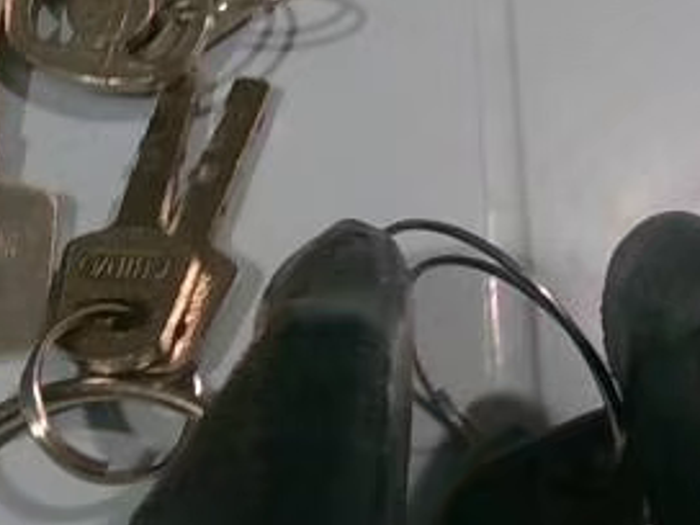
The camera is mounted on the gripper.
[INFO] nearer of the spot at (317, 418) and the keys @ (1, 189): the spot at (317, 418)
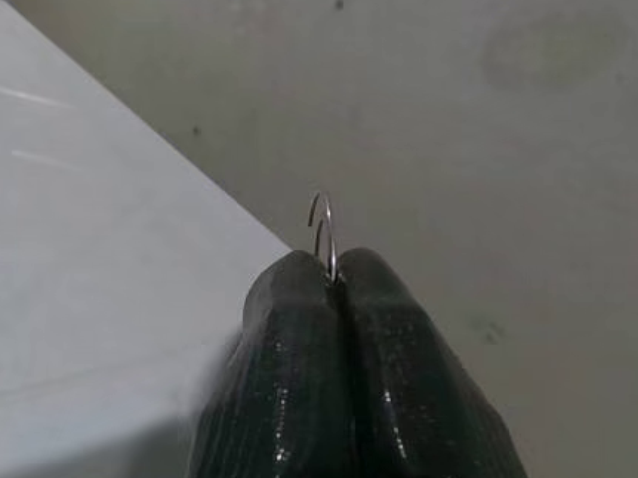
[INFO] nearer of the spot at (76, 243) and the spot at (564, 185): the spot at (76, 243)
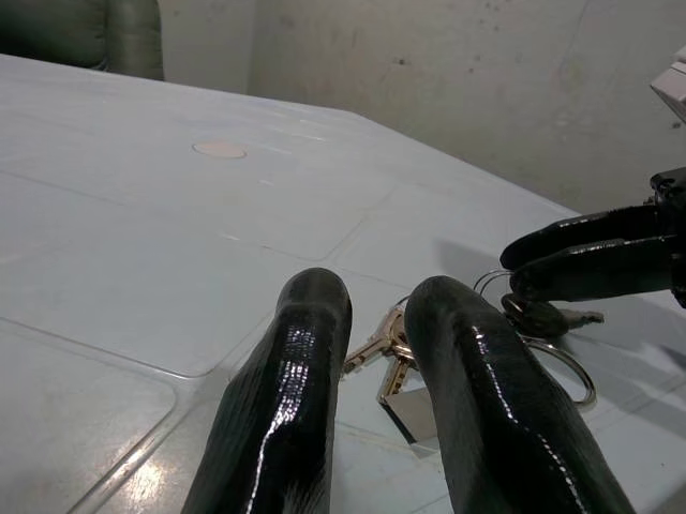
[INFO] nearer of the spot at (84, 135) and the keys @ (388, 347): the keys @ (388, 347)
